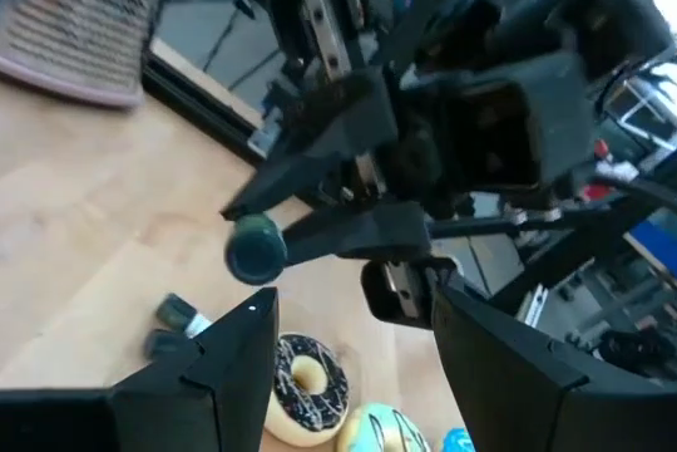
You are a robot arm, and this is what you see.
Reaching the chocolate donut seen at x=309, y=399 means the fingers travel 0.6 in to the left, 5.9 in down and 5.0 in forward.
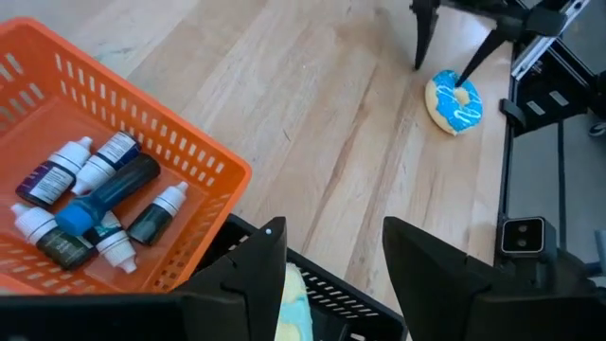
Reaching the donut seen at x=453, y=103 means the fingers travel 6.5 in to the right, 0.4 in up and 10.9 in forward.
